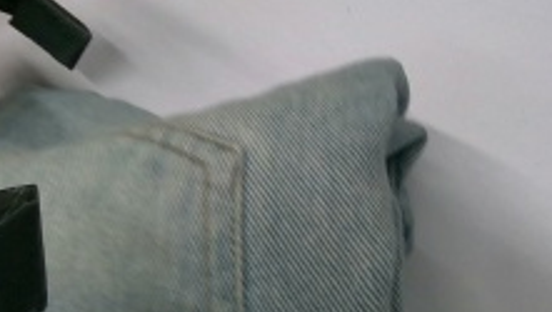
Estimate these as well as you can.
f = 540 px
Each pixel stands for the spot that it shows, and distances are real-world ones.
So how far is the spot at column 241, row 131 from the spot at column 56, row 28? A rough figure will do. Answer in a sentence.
I get 19 centimeters.

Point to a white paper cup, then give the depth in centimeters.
I can't tell, because I don't see any white paper cup.

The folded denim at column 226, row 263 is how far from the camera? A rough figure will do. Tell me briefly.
11 centimeters from the camera.

